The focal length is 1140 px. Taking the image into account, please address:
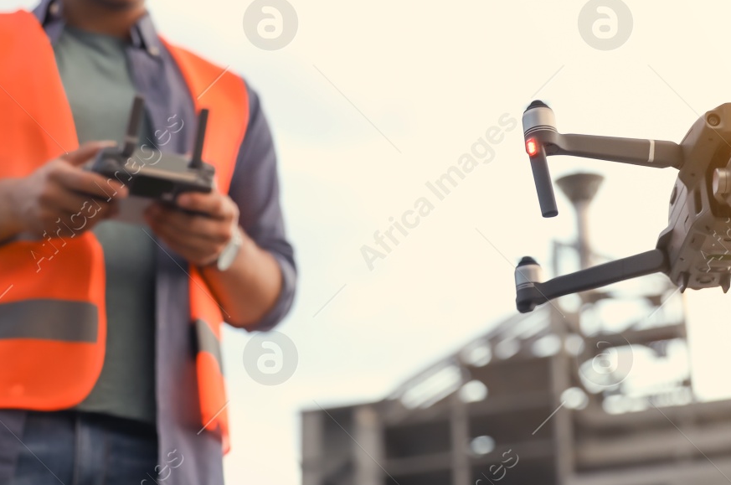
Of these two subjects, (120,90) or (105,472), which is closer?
(105,472)

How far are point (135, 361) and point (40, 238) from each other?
205 millimetres

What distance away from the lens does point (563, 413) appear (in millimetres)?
29803

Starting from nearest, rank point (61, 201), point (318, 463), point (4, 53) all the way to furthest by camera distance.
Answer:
point (61, 201) < point (4, 53) < point (318, 463)

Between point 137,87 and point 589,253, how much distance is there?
22080 millimetres

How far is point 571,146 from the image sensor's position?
6.05 ft

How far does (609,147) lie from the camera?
6.15 ft

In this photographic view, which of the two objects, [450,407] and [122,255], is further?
[450,407]

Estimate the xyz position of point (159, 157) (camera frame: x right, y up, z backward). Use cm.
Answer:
(-25, 10, -141)

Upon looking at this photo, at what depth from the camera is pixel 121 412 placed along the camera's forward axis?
1.50m

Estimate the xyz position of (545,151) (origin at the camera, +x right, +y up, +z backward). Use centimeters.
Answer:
(29, 15, -182)

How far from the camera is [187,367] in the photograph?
157 cm

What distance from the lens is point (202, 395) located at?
1.57 m

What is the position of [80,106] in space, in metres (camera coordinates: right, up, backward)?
(-0.41, 0.20, -1.69)

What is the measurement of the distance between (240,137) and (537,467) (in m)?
29.3

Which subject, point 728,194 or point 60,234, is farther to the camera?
point 728,194

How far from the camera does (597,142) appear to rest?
1871 mm

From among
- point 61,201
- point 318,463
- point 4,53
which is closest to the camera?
point 61,201

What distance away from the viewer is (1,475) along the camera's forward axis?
1.42 m

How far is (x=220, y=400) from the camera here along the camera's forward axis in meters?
1.61

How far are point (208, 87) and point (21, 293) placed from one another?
50cm

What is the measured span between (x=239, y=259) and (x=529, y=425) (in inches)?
1166

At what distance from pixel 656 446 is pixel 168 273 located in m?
29.3
